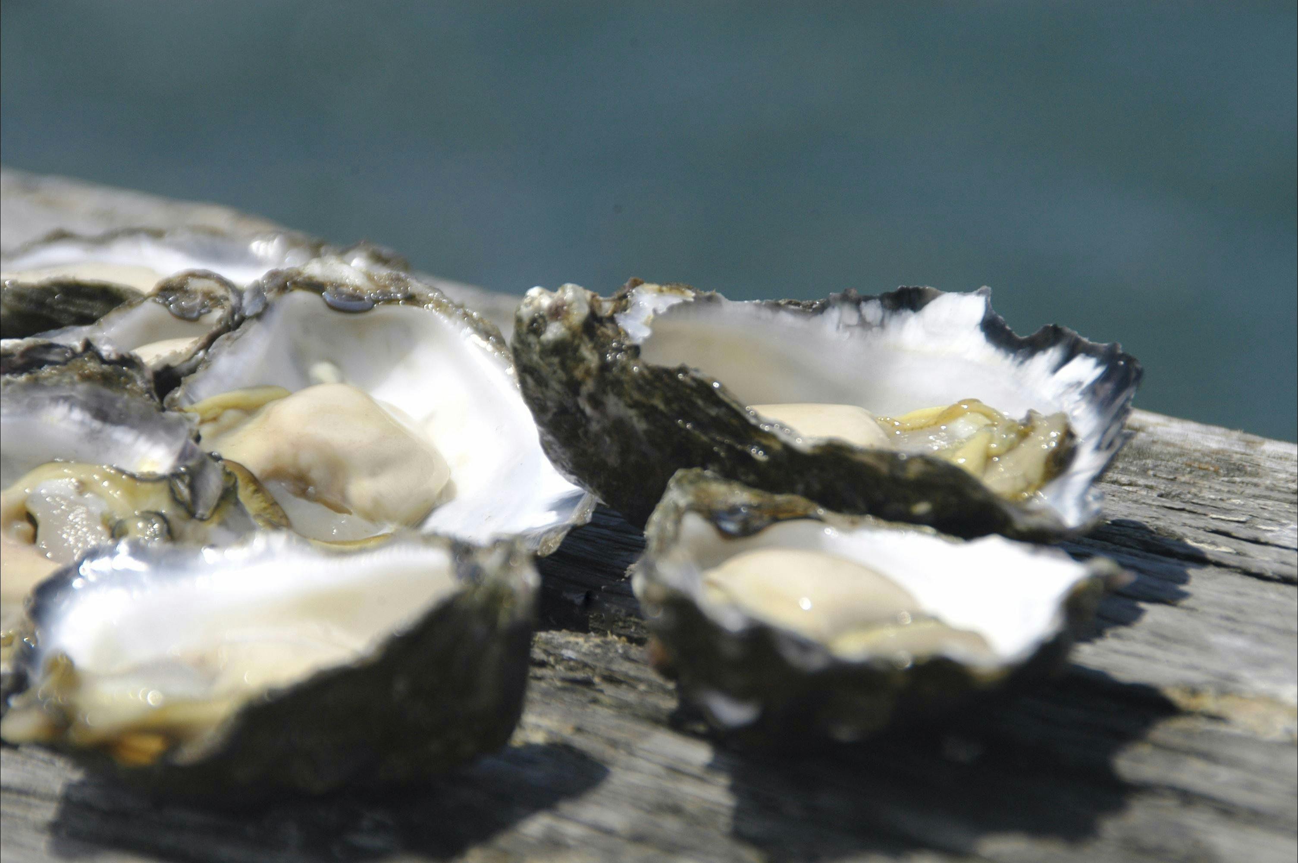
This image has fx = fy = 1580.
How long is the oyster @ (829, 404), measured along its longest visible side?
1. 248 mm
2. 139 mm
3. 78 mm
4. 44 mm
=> 3. 78 mm
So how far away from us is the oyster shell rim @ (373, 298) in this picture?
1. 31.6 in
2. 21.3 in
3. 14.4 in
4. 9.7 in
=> 4. 9.7 in
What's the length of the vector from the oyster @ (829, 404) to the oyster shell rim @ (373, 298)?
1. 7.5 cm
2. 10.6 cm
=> 1. 7.5 cm
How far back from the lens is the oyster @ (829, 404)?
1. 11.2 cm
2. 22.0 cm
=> 2. 22.0 cm
